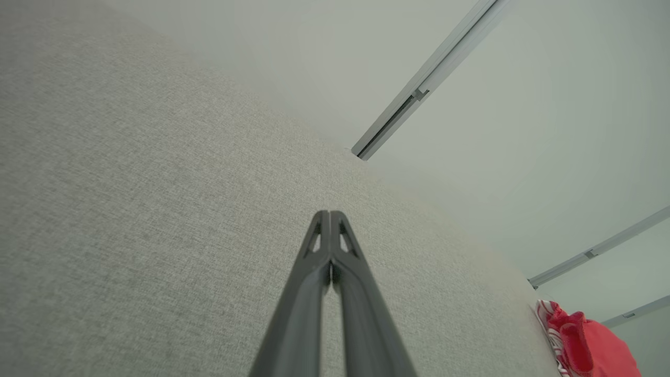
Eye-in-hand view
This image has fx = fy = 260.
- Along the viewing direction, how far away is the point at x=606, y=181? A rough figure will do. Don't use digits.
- Eighty-three centimetres
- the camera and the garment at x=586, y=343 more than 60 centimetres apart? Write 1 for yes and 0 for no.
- 0
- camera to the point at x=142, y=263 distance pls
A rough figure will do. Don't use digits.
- Fourteen centimetres
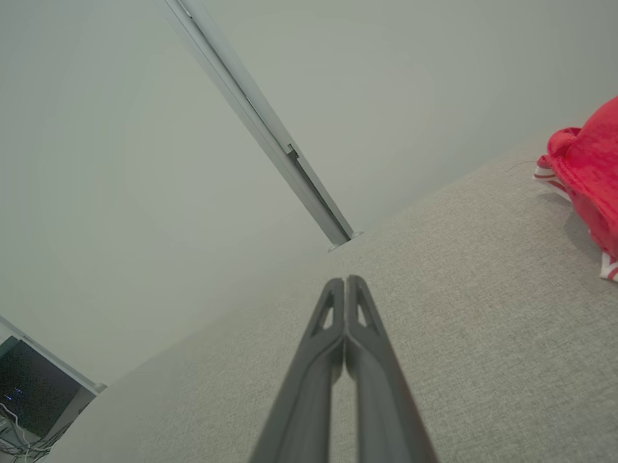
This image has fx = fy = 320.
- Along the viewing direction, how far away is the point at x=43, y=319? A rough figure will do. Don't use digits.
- One hundred centimetres
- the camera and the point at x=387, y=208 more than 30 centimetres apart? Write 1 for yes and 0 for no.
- 1
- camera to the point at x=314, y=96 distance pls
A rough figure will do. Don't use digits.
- Sixty-eight centimetres
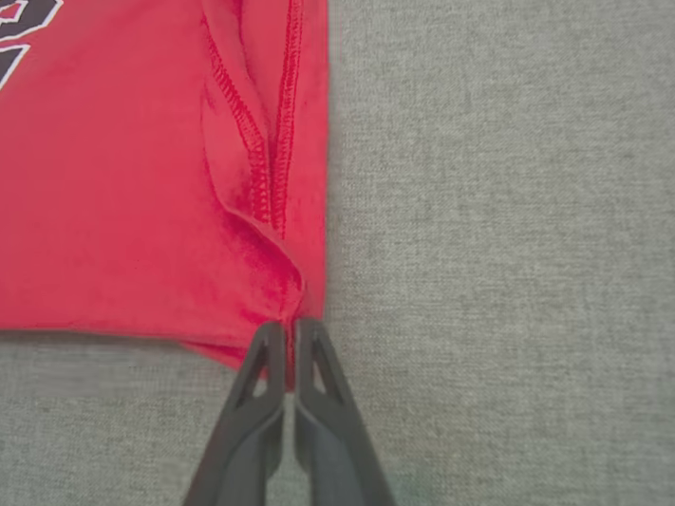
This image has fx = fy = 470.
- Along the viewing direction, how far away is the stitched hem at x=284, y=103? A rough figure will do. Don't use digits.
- Sixteen centimetres
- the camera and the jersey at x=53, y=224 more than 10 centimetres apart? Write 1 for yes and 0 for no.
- 1
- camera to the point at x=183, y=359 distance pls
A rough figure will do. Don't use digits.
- Thirteen centimetres
